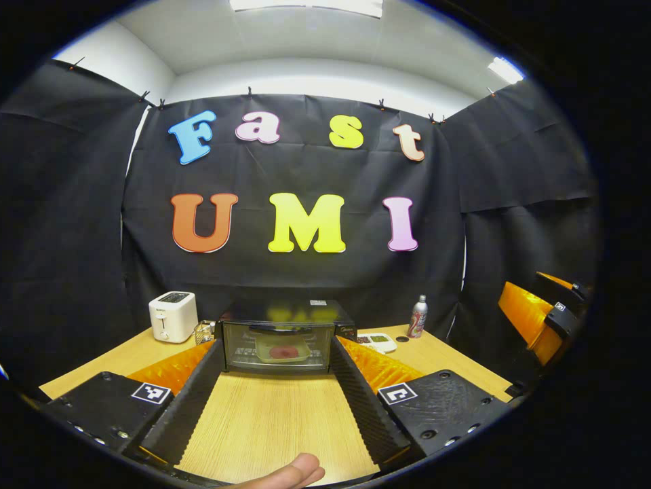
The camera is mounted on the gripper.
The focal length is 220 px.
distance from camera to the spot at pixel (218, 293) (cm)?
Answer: 76.3 cm
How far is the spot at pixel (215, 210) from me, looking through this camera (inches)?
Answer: 31.6 in
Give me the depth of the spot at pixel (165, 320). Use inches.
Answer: 17.9 in
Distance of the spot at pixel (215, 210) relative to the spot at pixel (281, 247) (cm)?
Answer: 32.9 cm
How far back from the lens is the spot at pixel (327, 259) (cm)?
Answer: 89.6 cm
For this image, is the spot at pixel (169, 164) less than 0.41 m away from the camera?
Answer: No
